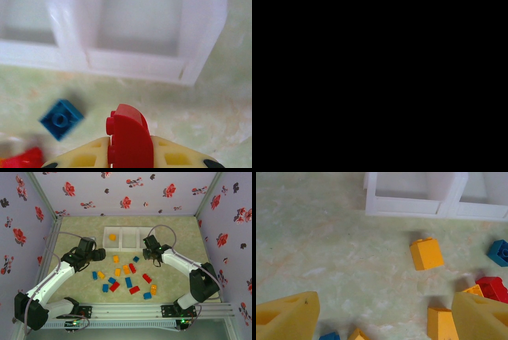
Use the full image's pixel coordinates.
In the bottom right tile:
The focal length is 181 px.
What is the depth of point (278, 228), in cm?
24.8
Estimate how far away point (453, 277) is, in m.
0.285
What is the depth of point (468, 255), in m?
0.300
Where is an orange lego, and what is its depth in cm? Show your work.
Position in the image: (427, 254)
Edges: (422, 239), (430, 268)
Apparent size = √((430 - 422)² + (268 - 239)²) = 30 px
Physical size ≈ 4.1 cm
Distance from the camera = focal length × physical size / apparent size = 181 × 4.1 / 30 = 24.7 cm
